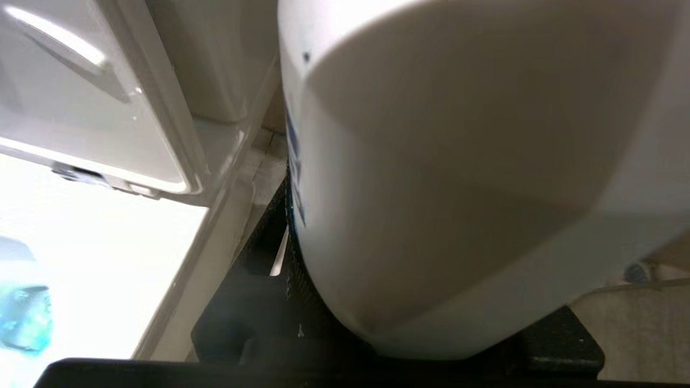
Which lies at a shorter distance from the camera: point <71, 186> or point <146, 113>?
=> point <146, 113>
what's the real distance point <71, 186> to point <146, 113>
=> approx. 176mm
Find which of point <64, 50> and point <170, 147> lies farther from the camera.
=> point <170, 147>
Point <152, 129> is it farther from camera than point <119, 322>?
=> no
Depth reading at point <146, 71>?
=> approx. 198mm
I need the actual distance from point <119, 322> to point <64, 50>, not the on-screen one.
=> approx. 226mm
